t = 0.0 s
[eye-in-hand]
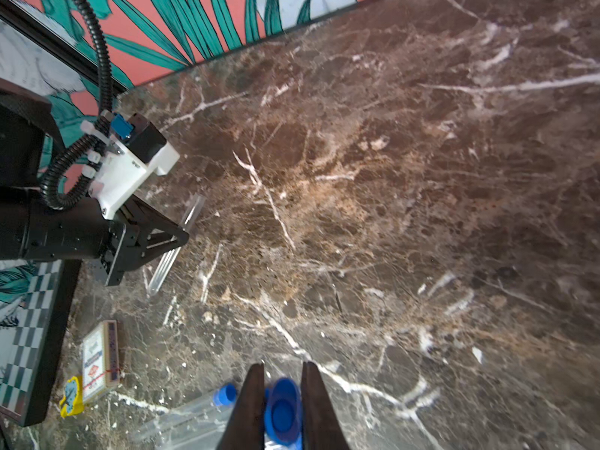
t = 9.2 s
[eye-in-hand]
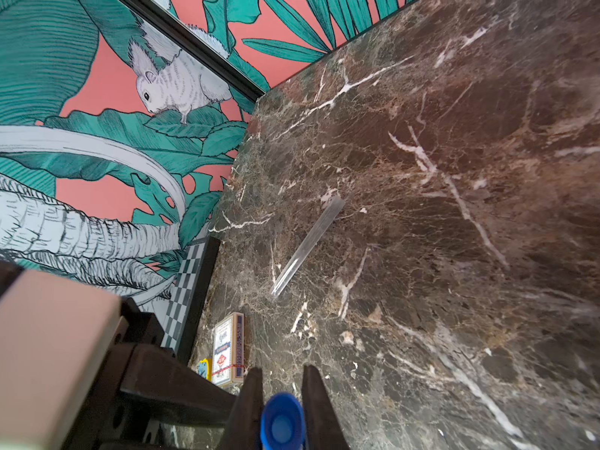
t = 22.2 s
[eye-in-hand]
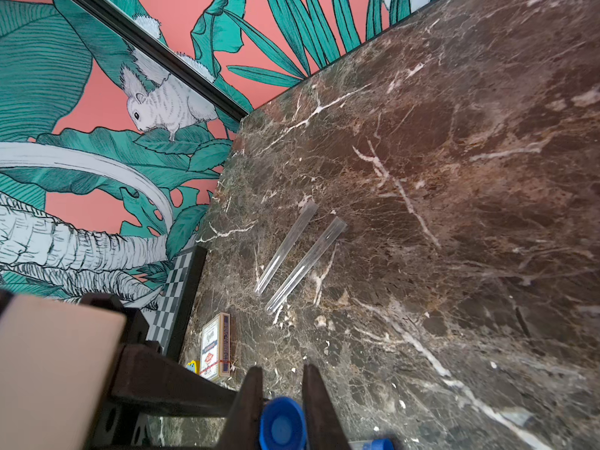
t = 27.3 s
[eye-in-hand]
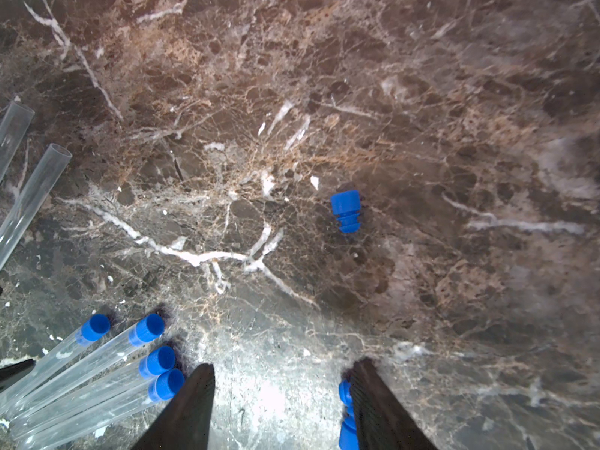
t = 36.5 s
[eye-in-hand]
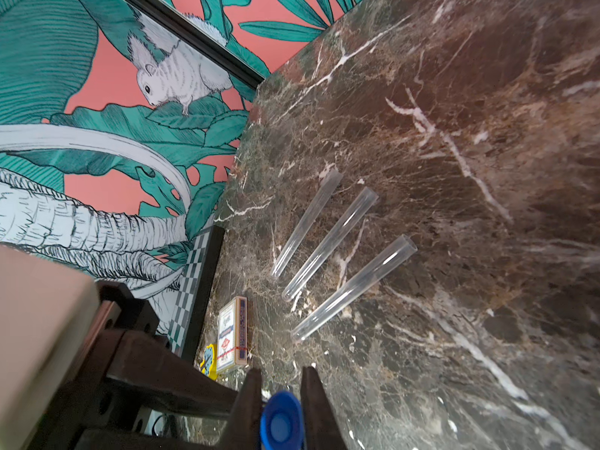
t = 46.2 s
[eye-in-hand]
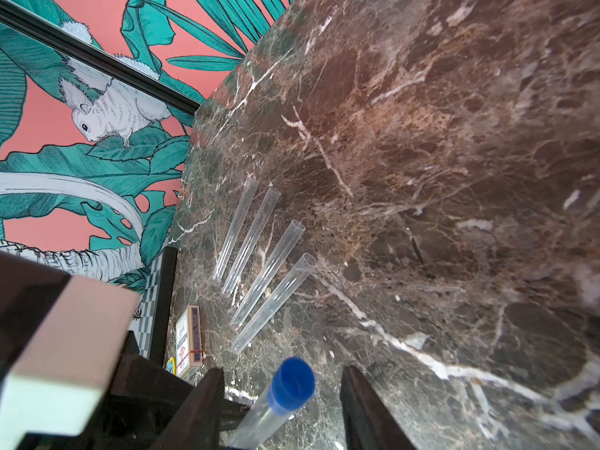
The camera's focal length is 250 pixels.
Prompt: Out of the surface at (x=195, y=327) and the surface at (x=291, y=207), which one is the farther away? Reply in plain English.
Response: Of the surface at (x=195, y=327) and the surface at (x=291, y=207), the one farther from the camera is the surface at (x=195, y=327).

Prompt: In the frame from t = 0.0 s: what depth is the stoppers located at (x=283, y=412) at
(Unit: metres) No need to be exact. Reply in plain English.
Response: The camera is separated from the stoppers located at (x=283, y=412) by 0.08 m.

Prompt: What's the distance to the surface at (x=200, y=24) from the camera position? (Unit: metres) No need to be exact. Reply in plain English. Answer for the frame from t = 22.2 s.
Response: The camera sees the surface at (x=200, y=24) at a depth of 0.50 m.

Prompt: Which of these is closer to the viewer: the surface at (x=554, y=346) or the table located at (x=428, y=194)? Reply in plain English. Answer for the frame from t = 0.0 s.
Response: When the surface at (x=554, y=346) and the table located at (x=428, y=194) are compared by distance to the camera, the closer is the surface at (x=554, y=346).

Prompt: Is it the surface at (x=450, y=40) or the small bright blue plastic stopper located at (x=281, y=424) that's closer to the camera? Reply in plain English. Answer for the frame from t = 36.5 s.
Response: Between the surface at (x=450, y=40) and the small bright blue plastic stopper located at (x=281, y=424), the one more in the foreground is the small bright blue plastic stopper located at (x=281, y=424).

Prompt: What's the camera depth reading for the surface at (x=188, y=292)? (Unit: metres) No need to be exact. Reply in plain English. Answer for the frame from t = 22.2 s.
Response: Along the camera's viewing axis, the surface at (x=188, y=292) is 0.51 m out.

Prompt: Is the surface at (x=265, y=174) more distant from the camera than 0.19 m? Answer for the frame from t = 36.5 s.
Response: yes

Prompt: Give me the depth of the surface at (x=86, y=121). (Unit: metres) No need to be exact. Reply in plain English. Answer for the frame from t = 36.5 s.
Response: In camera coordinates, the surface at (x=86, y=121) has a depth of 0.49 m.

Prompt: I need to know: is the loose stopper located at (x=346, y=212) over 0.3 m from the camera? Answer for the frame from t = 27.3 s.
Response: no

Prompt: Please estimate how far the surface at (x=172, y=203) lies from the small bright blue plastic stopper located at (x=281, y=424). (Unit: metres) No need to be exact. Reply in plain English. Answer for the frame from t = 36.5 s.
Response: Straight-line distance, the surface at (x=172, y=203) to the small bright blue plastic stopper located at (x=281, y=424): 0.63 m.

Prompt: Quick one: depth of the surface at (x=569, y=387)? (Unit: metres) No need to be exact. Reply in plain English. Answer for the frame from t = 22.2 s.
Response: The estimated depth of the surface at (x=569, y=387) from the camera is 0.14 m.

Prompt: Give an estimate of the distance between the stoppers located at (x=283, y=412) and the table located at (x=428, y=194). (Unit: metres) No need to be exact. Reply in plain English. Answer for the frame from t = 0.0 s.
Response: As the crow flies, the stoppers located at (x=283, y=412) to the table located at (x=428, y=194) is 0.20 m.

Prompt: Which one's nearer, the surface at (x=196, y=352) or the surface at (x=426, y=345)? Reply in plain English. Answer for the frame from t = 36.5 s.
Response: Of the surface at (x=196, y=352) and the surface at (x=426, y=345), the one in front from the camera's view is the surface at (x=426, y=345).

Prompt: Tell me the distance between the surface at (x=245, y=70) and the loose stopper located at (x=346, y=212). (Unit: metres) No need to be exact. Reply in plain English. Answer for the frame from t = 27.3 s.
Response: A string stretched from the surface at (x=245, y=70) to the loose stopper located at (x=346, y=212) would measure 0.12 m.

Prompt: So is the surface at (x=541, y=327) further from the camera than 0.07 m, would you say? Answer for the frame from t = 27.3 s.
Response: yes

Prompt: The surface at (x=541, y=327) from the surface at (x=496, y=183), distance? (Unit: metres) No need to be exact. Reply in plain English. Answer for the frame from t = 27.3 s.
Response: The distance separating the surface at (x=541, y=327) and the surface at (x=496, y=183) is roughly 0.07 m.

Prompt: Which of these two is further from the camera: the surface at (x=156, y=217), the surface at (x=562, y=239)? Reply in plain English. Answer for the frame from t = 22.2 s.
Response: Comparing the surface at (x=156, y=217) with the surface at (x=562, y=239), the object at greater depth is the surface at (x=156, y=217).

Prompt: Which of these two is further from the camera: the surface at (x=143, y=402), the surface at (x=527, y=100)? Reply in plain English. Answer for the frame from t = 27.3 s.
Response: Seen from the camera, of the surface at (x=143, y=402) and the surface at (x=527, y=100) the further one is the surface at (x=143, y=402).

